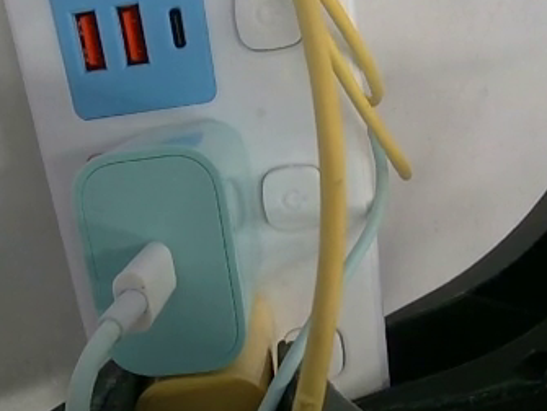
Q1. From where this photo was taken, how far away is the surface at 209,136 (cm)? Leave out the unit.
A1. 12.1

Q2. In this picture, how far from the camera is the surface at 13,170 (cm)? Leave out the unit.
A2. 16.6

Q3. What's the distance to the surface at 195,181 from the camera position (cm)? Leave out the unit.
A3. 10.9

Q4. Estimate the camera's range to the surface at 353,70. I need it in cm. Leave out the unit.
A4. 14.5

